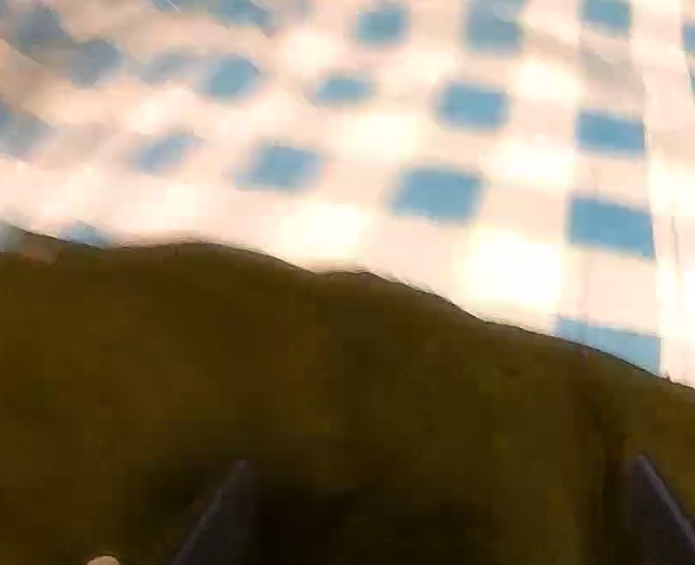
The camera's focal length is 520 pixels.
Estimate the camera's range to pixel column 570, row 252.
24.6 centimetres
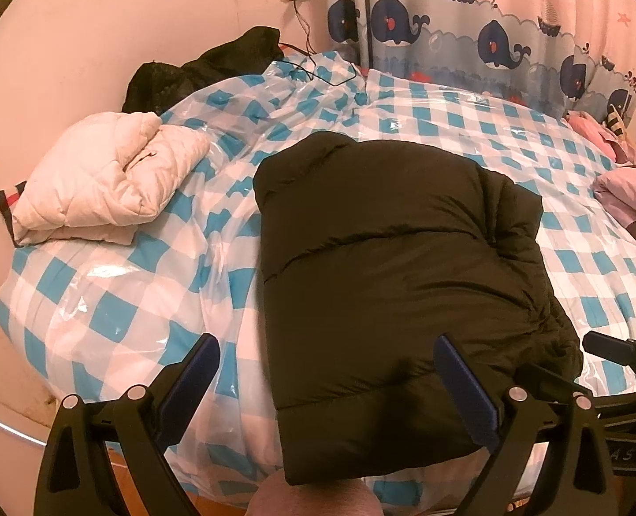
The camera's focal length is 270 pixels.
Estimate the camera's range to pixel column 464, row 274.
16.7 centimetres
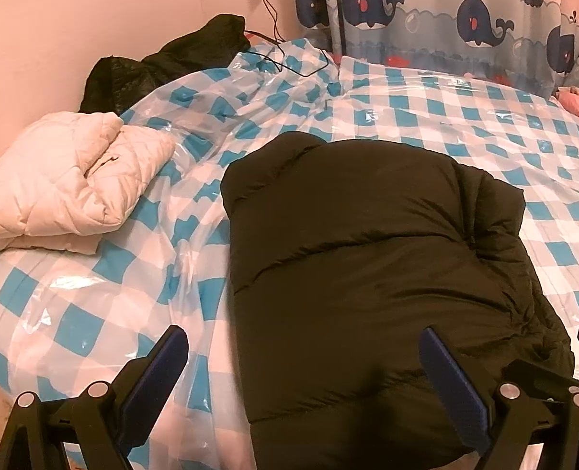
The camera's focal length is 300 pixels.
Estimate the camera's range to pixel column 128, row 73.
53.0 centimetres
